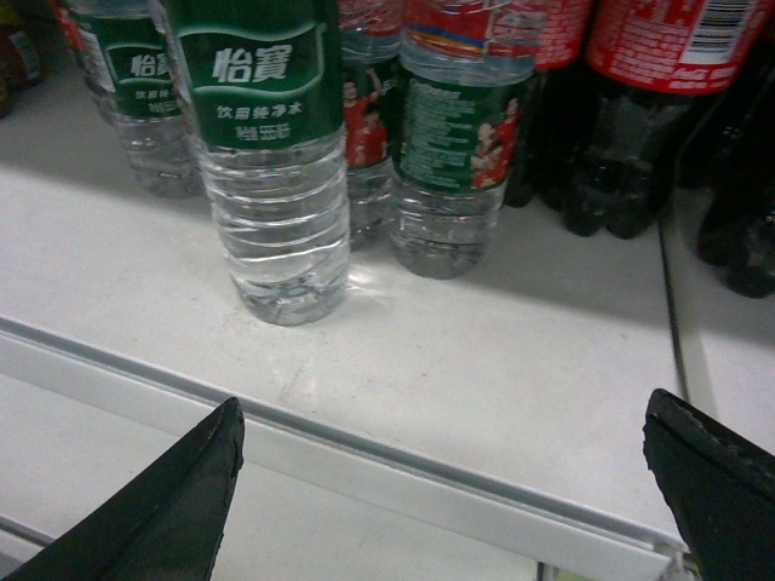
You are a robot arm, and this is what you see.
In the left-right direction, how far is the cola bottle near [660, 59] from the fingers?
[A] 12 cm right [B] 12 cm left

A

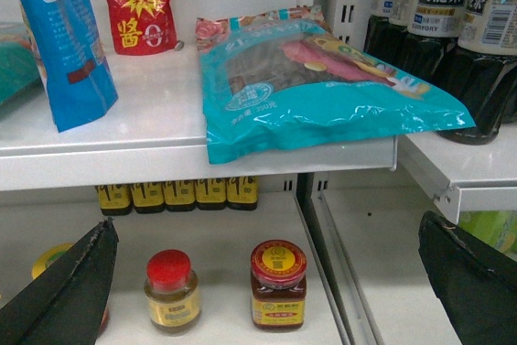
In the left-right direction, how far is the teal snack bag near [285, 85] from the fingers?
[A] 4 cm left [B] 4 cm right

B

